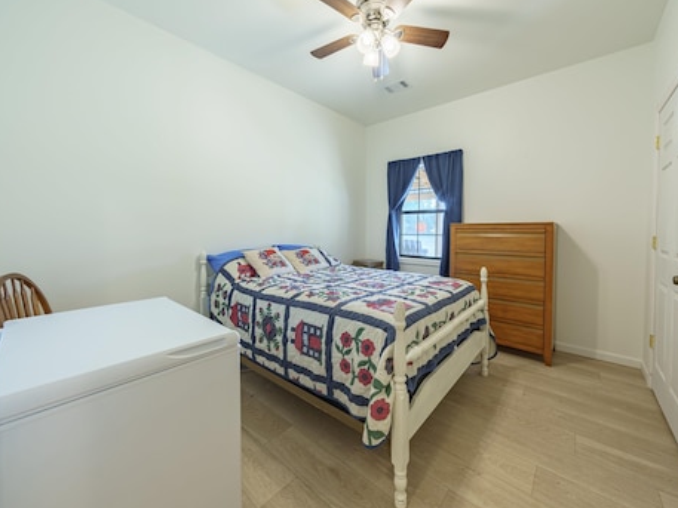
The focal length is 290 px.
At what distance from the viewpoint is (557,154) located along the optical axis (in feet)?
8.59

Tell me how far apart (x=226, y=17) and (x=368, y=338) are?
2.48 meters

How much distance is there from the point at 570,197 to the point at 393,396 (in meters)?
2.64

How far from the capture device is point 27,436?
729mm

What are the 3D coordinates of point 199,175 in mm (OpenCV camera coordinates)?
(-1199, -714, 2694)

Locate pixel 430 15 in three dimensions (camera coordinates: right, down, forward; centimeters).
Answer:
(68, -174, 197)

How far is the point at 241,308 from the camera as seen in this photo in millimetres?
2293

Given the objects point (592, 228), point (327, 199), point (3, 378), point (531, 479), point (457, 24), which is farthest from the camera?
point (327, 199)

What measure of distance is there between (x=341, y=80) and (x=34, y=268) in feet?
9.39

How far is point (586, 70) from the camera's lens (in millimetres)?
2379

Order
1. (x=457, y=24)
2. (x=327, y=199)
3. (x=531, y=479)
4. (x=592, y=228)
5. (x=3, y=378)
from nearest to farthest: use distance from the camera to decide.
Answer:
(x=3, y=378) → (x=531, y=479) → (x=457, y=24) → (x=592, y=228) → (x=327, y=199)

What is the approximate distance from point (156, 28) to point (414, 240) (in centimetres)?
331

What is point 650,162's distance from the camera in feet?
7.04

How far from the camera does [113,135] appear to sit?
2249mm

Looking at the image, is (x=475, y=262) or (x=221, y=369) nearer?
(x=221, y=369)

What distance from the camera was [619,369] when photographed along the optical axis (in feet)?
7.67

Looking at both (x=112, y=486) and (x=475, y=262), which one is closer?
(x=112, y=486)

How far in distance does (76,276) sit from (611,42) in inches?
174

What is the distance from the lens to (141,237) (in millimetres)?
2433

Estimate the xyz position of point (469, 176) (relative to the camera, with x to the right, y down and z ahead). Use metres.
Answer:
(1.54, -0.91, 3.21)

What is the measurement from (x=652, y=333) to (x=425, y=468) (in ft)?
6.80

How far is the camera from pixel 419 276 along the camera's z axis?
8.23 ft

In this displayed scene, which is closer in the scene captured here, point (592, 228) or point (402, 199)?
point (592, 228)
